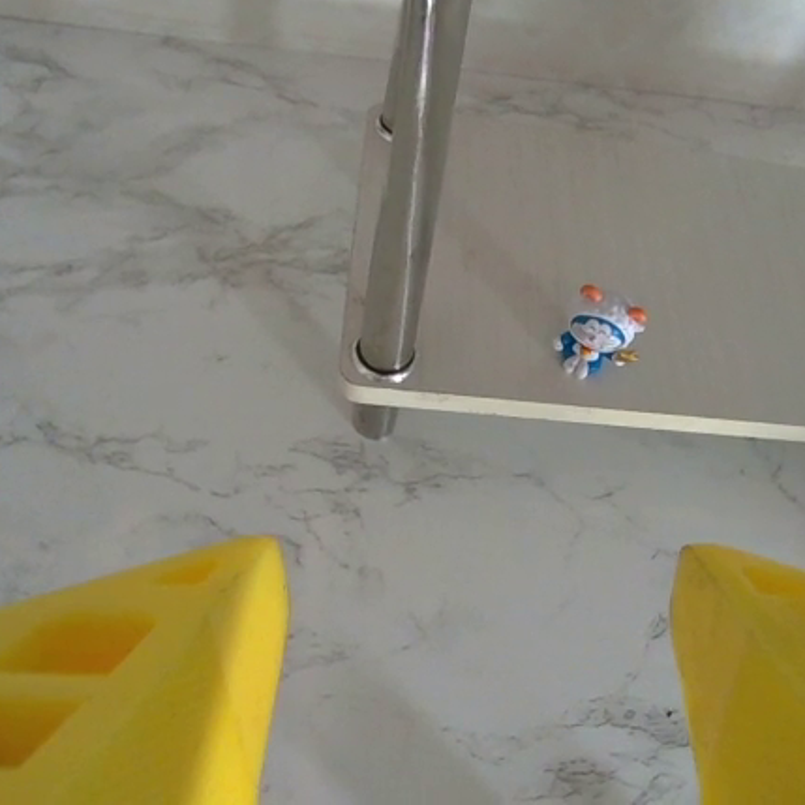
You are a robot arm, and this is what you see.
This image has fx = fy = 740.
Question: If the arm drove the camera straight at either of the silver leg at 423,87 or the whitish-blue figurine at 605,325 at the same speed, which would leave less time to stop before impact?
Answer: The silver leg.

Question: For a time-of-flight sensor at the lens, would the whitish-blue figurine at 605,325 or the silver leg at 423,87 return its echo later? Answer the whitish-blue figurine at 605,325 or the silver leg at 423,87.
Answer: The whitish-blue figurine.

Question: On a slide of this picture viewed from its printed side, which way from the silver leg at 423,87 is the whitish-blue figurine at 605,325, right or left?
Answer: Right.

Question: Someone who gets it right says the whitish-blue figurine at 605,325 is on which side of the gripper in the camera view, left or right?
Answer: Right.

